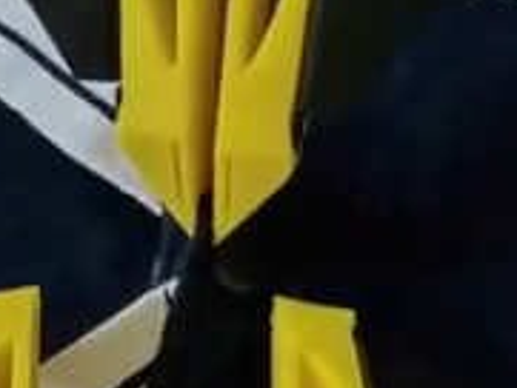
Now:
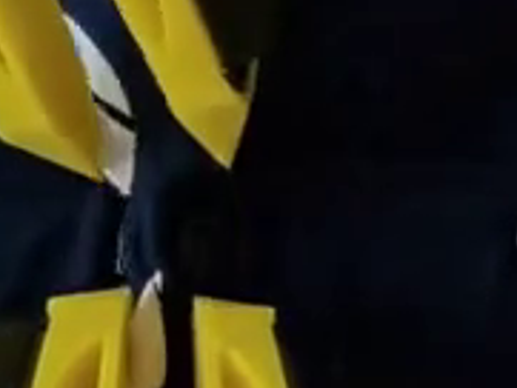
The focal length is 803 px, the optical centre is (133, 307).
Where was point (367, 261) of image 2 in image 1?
[396, 314]
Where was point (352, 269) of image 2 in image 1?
[381, 321]
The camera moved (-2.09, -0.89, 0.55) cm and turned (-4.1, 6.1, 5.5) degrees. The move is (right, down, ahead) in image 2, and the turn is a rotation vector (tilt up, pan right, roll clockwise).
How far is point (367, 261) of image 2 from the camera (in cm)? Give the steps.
Same point in image 1: (396, 314)
Lens distortion: too large to triangulate
Depth by eye ≈ 28.6 cm
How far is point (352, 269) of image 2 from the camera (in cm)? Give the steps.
Same point in image 1: (381, 321)
Lens distortion: too large to triangulate
Depth by eye ≈ 28.5 cm
